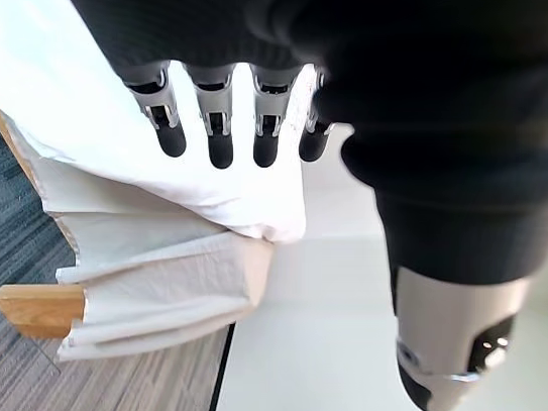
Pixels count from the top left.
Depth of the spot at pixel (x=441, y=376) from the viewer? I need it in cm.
7.7
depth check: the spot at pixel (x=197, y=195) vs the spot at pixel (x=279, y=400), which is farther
spot at pixel (x=279, y=400)
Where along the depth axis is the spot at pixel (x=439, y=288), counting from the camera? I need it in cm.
6.7
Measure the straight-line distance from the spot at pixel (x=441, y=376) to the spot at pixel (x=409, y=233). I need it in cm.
4.0
